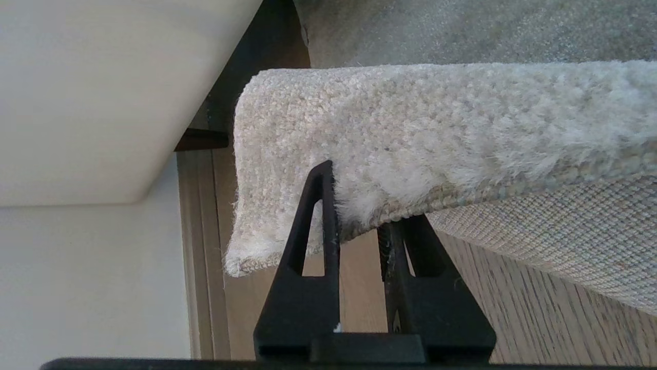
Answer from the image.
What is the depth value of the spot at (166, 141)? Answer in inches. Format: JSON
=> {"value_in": 19.7}
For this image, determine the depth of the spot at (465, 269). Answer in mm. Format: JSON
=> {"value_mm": 336}
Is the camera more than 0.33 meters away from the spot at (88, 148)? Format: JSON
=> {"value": true}
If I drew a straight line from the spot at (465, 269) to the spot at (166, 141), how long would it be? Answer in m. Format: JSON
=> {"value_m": 0.445}
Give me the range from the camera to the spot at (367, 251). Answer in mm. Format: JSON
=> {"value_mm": 422}
